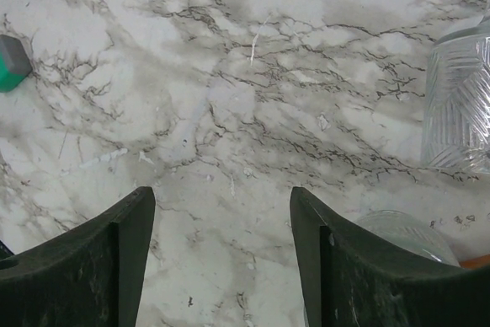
Are my finger tips less than 0.1 meters off from the marble at [222, 88]? True or false?

False

Work out how far the gripper fingertips are from the green block at [4, 64]. Measure in m.

0.330 meters

